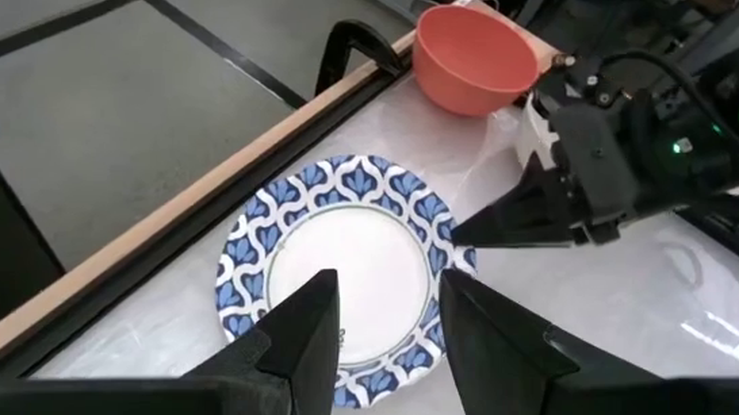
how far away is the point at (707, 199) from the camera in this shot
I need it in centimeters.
Approx. 26.5 cm

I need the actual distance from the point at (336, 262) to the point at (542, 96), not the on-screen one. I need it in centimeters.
Approx. 19.9 cm

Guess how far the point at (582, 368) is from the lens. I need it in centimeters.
Approx. 6.1 cm

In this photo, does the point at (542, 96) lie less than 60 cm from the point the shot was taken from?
Yes

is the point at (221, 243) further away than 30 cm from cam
Yes

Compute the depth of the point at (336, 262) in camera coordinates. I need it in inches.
Approx. 14.4 in

